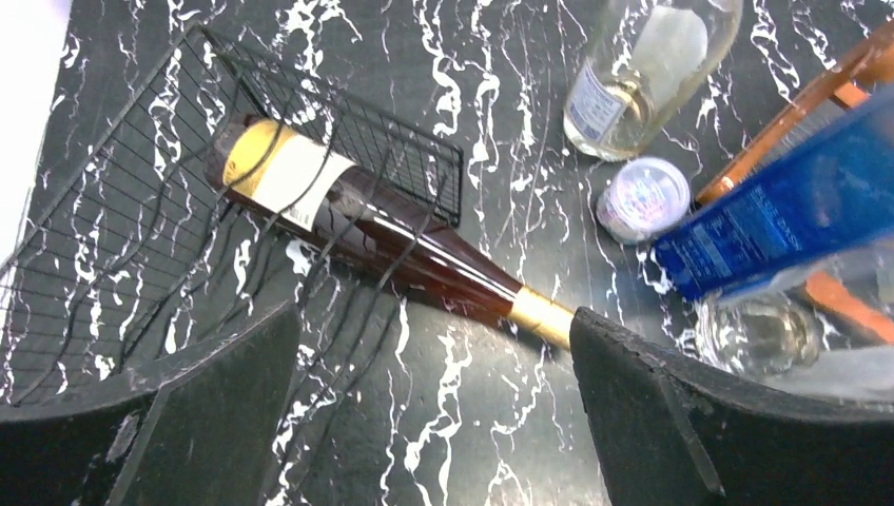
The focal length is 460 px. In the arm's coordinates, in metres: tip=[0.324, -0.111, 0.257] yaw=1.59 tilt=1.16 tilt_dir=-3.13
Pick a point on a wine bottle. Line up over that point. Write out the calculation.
Wine bottle: at (265, 160)
Going straight down, the gripper lands at: (435, 360)
Offset right in the image ~ -0.124 m
Offset up in the image ~ 0.137 m
Image right, in the arm's axes = (cos(yaw), sin(yaw)) = (cos(1.59), sin(1.59)) = (-0.019, 1.000)
Image up, in the arm's axes = (-sin(yaw), cos(yaw)) = (-1.000, -0.019)
Move = offset right * image right + offset up * image up = -0.124 * (-0.019, 1.000) + 0.137 * (-1.000, -0.019) = (-0.135, -0.127) m
Target = tip + move = (0.324, -0.111) + (-0.135, -0.127) = (0.189, -0.238) m
Length of the move = sqrt((-0.135)**2 + (-0.127)**2) = 0.185 m
Lined up before the move (within 0.02 m)? 0.185 >= 0.02, so no
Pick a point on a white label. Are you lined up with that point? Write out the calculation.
White label: at (296, 178)
Going straight down, the gripper lands at: (435, 360)
Offset right in the image ~ -0.101 m
Offset up in the image ~ 0.125 m
Image right, in the arm's axes = (cos(yaw), sin(yaw)) = (cos(1.59), sin(1.59)) = (-0.019, 1.000)
Image up, in the arm's axes = (-sin(yaw), cos(yaw)) = (-1.000, -0.019)
Move = offset right * image right + offset up * image up = -0.101 * (-0.019, 1.000) + 0.125 * (-1.000, -0.019) = (-0.123, -0.103) m
Target = tip + move = (0.324, -0.111) + (-0.123, -0.103) = (0.201, -0.214) m
Length of the move = sqrt((-0.123)**2 + (-0.103)**2) = 0.160 m
Lined up (within 0.02 m)? 0.160 >= 0.02, so no
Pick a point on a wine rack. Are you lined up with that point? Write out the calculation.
Wine rack: at (122, 260)
Going straight down, the gripper lands at: (435, 360)
Offset right in the image ~ -0.276 m
Offset up in the image ~ 0.085 m
Image right, in the arm's axes = (cos(yaw), sin(yaw)) = (cos(1.59), sin(1.59)) = (-0.019, 1.000)
Image up, in the arm's axes = (-sin(yaw), cos(yaw)) = (-1.000, -0.019)
Move = offset right * image right + offset up * image up = -0.276 * (-0.019, 1.000) + 0.085 * (-1.000, -0.019) = (-0.080, -0.278) m
Target = tip + move = (0.324, -0.111) + (-0.080, -0.278) = (0.244, -0.389) m
Length of the move = sqrt((-0.080)**2 + (-0.278)**2) = 0.289 m
Lined up (within 0.02 m)? 0.289 >= 0.02, so no
